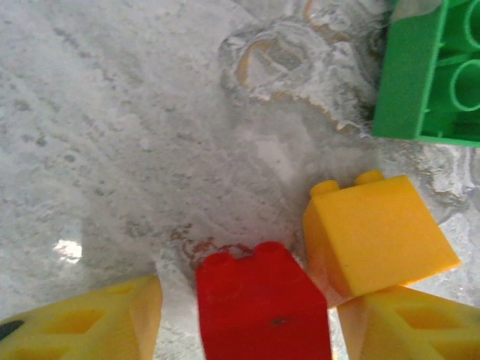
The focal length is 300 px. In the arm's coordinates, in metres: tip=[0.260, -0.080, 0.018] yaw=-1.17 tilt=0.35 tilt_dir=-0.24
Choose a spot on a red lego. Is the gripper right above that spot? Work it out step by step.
Red lego: pixel (262, 310)
Spot straight below the gripper: (247, 291)
Offset right in the picture ≈ -0.002 m
Offset up in the picture ≈ 0.008 m (measured parallel to the ground, though from here the point appears below the landing spot)
Picture right, in the arm's axes = (cos(yaw), sin(yaw)) = (cos(-1.17), sin(-1.17)) = (0.390, -0.921)
Picture up, in the arm's axes = (-sin(yaw), cos(yaw)) = (0.921, 0.390)
Move = offset right · picture right + offset up · picture up = -0.002 · (0.390, -0.921) + 0.008 · (0.921, 0.390) = (0.007, 0.005) m
New position = tip + move = (0.260, -0.080) + (0.007, 0.005) = (0.267, -0.075) m
Length of the move = √(0.007² + 0.005²) = 0.009 m
Lined up (within 0.02 m)? 0.009 < 0.02, so yes
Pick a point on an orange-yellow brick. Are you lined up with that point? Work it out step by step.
Orange-yellow brick: pixel (372, 232)
Spot straight below the gripper: (247, 291)
Offset right in the picture ≈ 0.033 m
Offset up in the picture ≈ 0.021 m
Picture right, in the arm's axes = (cos(yaw), sin(yaw)) = (cos(-1.17), sin(-1.17)) = (0.390, -0.921)
Picture up, in the arm's axes = (-sin(yaw), cos(yaw)) = (0.921, 0.390)
Move = offset right · picture right + offset up · picture up = 0.033 · (0.390, -0.921) + 0.021 · (0.921, 0.390) = (0.032, -0.022) m
New position = tip + move = (0.260, -0.080) + (0.032, -0.022) = (0.292, -0.102) m
Length of the move = √(0.032² + (-0.022)²) = 0.039 m
Lined up (within 0.02 m)? 0.039 ≥ 0.02, so no
